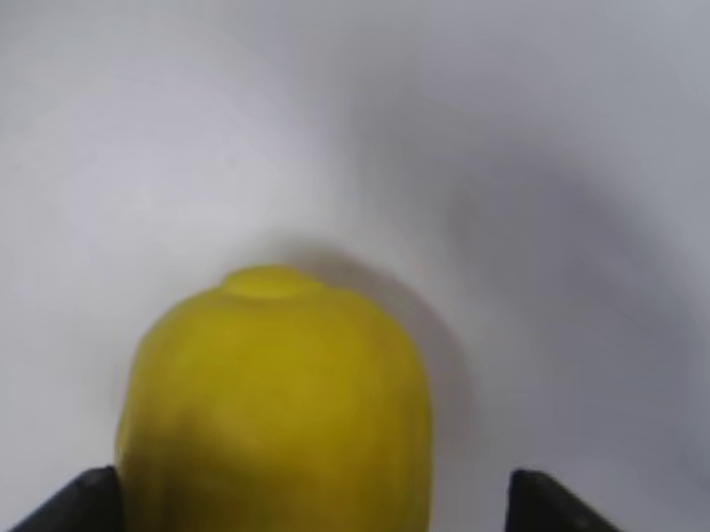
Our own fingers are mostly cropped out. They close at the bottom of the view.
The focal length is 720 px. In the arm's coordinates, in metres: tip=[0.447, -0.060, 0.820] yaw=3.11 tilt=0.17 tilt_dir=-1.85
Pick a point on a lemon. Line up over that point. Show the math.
Lemon: at (274, 462)
Where the gripper would land: (316, 527)
Offset right in the image ≈ -0.006 m
Offset up in the image ≈ 0.015 m
Image right, in the arm's axes = (cos(yaw), sin(yaw)) = (cos(3.11), sin(3.11)) = (-1.000, 0.032)
Image up, in the arm's axes = (-sin(yaw), cos(yaw)) = (-0.032, -1.000)
Move = offset right × image right + offset up × image up = -0.006 × (-1.000, 0.032) + 0.015 × (-0.032, -1.000) = (0.006, -0.015) m
Goal = tip + move = (0.447, -0.060) + (0.006, -0.015) = (0.453, -0.075) m
Length of the move = √(0.006² + (-0.015)²) = 0.016 m
Lined up already (within 0.02 m)? 0.016 < 0.02, so yes
